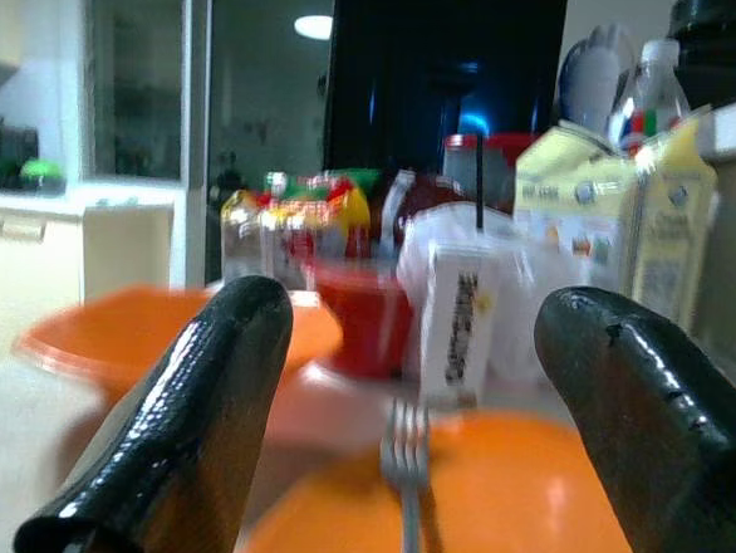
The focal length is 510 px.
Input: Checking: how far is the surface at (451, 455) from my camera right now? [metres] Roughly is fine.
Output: 0.27m
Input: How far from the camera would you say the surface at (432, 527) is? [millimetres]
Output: 222mm
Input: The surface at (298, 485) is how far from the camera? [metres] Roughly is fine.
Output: 0.26m
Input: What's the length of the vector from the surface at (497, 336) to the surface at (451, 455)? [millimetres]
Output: 101mm
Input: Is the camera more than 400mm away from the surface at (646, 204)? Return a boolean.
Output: false
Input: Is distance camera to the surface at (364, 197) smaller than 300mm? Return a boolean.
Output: false
